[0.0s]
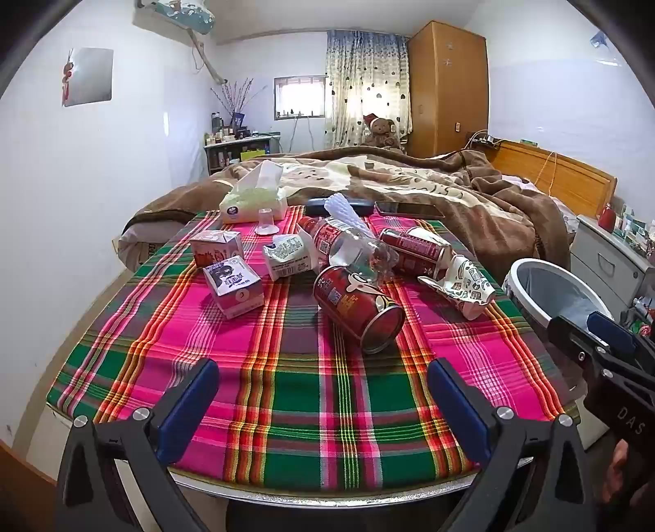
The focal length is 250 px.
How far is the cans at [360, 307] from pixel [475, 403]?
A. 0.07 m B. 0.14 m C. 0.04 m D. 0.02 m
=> B.
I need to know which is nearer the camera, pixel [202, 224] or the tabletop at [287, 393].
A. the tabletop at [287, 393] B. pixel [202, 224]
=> A.
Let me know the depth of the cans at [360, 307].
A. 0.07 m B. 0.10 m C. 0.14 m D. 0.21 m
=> D.
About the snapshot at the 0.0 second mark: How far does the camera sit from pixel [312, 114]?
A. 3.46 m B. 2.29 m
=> B.
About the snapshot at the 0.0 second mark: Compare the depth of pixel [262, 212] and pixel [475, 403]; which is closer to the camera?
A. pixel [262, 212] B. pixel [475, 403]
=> B.
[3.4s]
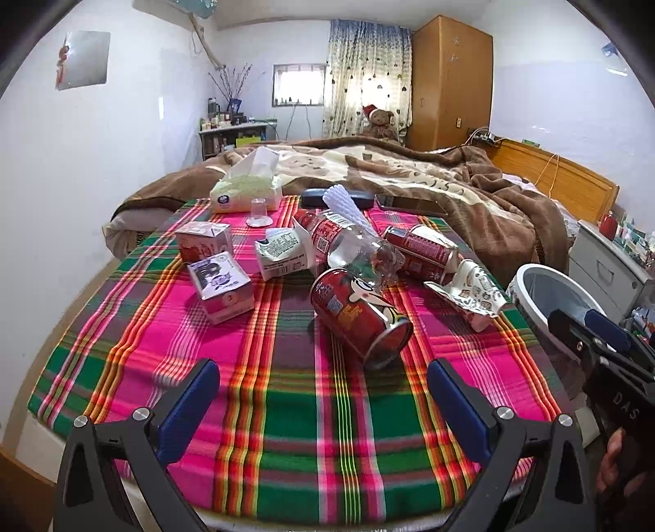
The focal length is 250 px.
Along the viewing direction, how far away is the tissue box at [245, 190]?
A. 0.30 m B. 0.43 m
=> B.
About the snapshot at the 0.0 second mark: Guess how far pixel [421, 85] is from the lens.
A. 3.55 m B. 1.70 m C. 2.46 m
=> B.
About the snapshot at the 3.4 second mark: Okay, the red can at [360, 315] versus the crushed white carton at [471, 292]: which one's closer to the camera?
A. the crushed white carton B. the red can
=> B.
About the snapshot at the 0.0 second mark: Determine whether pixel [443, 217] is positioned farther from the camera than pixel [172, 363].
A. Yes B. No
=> A.
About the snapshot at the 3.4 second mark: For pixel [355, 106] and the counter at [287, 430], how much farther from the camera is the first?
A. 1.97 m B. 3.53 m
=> A.
